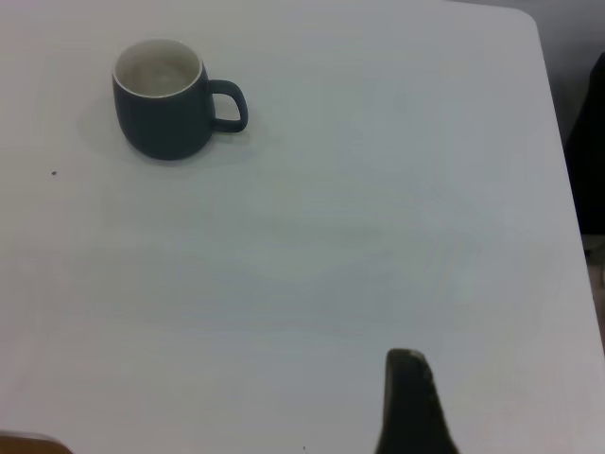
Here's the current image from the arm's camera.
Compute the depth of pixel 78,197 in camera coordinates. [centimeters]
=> Approx. 53.8 centimetres.
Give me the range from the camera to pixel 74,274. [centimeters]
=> Approx. 49.8 centimetres.
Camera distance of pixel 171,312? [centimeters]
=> Approx. 48.5 centimetres.
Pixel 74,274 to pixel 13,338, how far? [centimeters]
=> Approx. 6.8 centimetres.
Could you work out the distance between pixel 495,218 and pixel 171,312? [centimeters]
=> Approx. 31.4 centimetres.
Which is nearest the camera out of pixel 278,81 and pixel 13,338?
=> Pixel 13,338.
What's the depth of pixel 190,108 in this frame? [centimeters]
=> Approx. 51.3 centimetres.
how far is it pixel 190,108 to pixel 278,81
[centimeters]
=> Approx. 15.0 centimetres.
